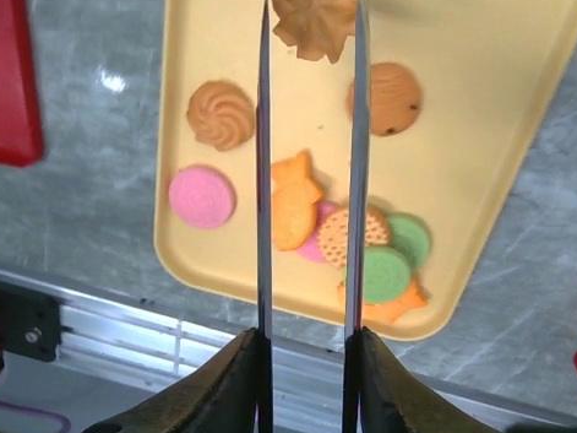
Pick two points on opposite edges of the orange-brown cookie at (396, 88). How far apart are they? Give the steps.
Physical size ≈ 3.8 cm
Opposite edges: (396, 64), (396, 133)
Size in the image = 133 - 64 = 69 px
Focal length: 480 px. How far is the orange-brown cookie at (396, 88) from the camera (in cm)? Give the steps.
Distance = focal length × physical size / size in the image = 480 × 3.8 / 69 = 26.4 cm
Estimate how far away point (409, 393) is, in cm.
9.5
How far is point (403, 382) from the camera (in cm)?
10.1
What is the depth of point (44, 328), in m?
0.41
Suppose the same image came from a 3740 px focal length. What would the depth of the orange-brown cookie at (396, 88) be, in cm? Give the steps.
Distance = focal length × physical size / size in the image = 3740 × 3.8 / 69 = 206.0 cm
